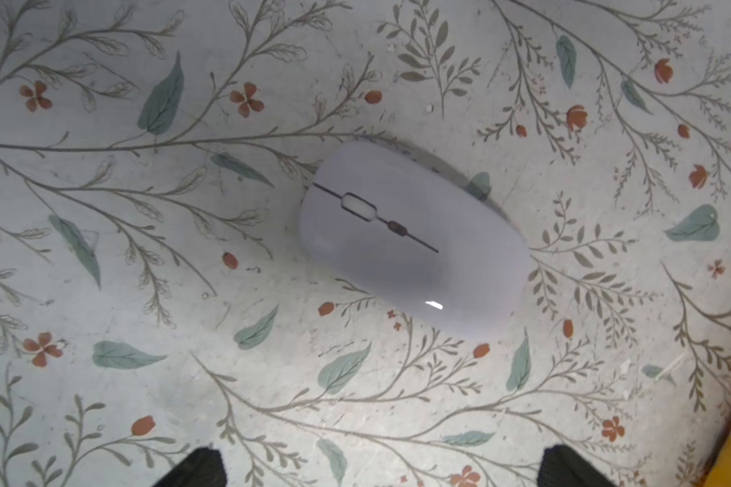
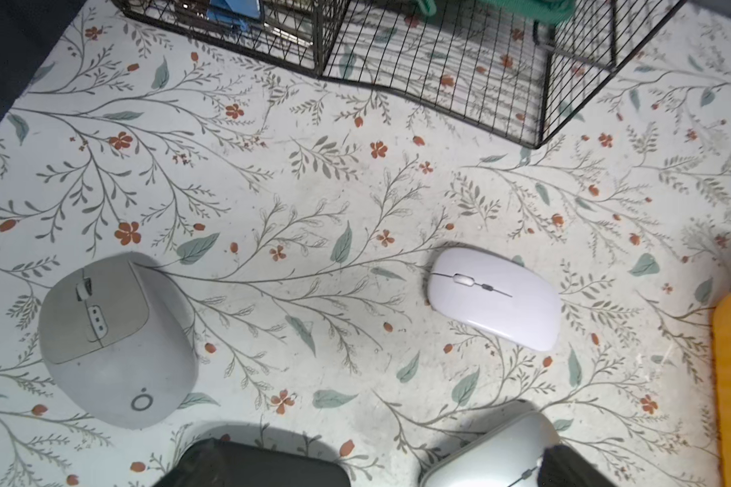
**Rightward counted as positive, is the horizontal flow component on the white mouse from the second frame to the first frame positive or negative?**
positive

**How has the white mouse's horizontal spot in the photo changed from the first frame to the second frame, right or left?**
left

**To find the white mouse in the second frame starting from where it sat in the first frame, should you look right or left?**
left

